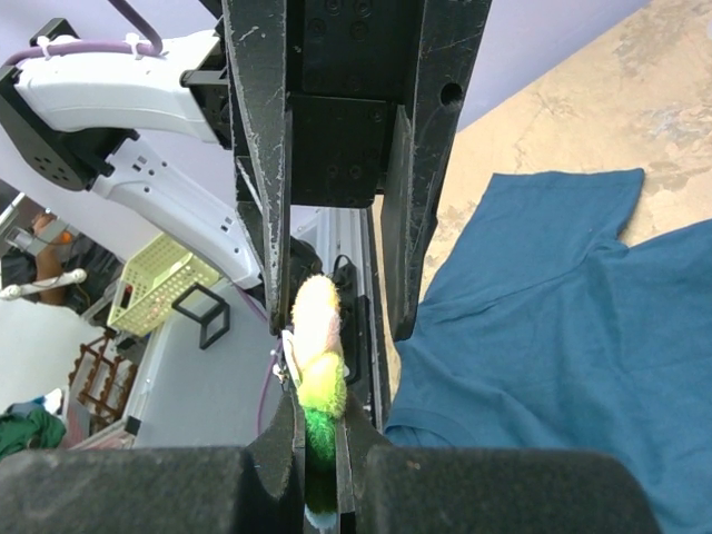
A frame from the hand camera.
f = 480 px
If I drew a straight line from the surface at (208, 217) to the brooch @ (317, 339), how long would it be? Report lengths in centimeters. 41.8
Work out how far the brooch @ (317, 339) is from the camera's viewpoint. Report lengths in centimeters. 12.2
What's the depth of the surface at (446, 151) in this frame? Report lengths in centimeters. 16.0
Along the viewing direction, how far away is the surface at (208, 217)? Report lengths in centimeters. 50.6
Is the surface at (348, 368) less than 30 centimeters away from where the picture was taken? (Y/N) N
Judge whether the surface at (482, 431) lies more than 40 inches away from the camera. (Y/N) N
